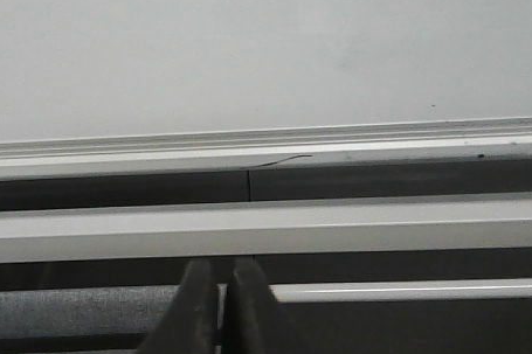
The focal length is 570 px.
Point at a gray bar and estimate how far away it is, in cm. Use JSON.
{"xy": [221, 229], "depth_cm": 28.4}
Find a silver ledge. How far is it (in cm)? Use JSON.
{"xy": [221, 147], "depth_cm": 25.9}
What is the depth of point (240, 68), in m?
0.235
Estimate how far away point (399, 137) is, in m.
0.252
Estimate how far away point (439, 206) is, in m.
0.280
